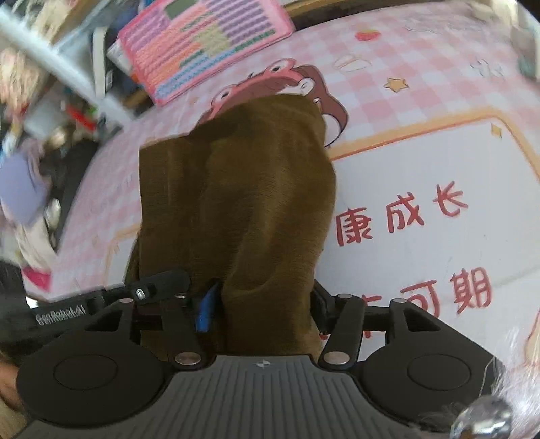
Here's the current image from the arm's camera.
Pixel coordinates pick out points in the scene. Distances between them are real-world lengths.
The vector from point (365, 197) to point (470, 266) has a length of 9.1 cm.
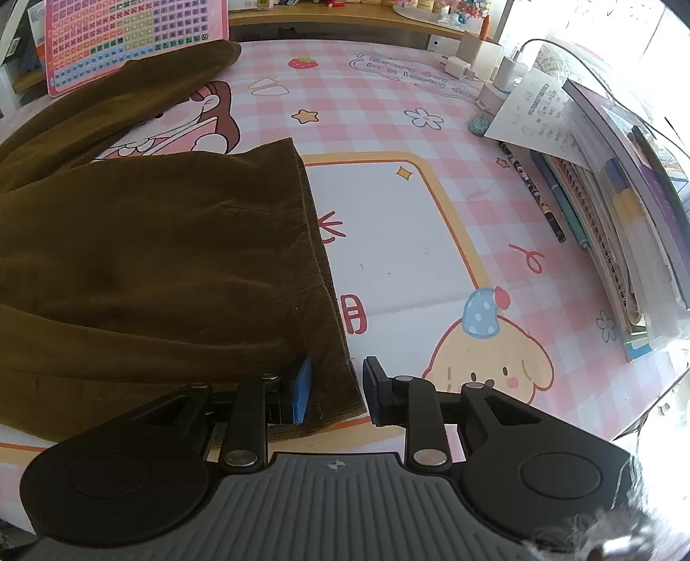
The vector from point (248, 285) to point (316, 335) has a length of 4.1 cm.
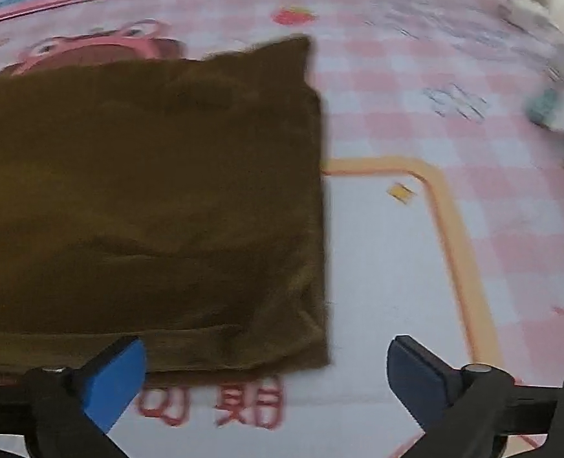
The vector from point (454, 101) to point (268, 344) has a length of 22.7 cm.
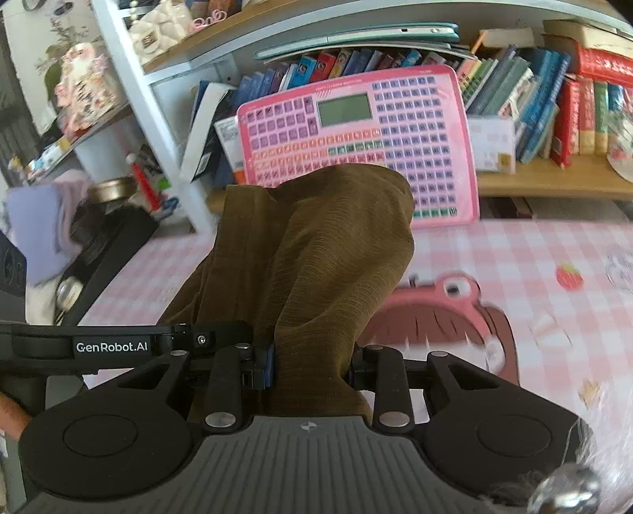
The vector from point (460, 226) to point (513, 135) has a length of 15.7 cm.
